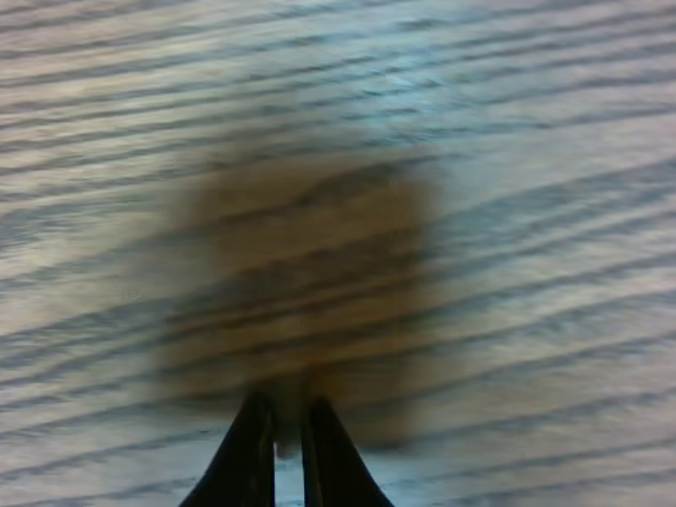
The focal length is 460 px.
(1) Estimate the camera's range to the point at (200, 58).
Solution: 8.9 centimetres.
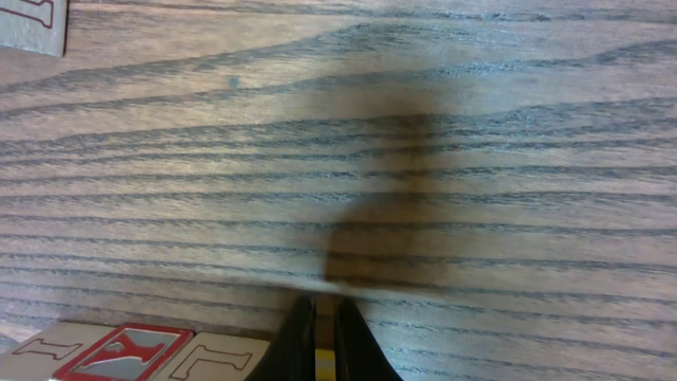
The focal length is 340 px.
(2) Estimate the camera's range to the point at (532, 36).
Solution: 8.8 centimetres.
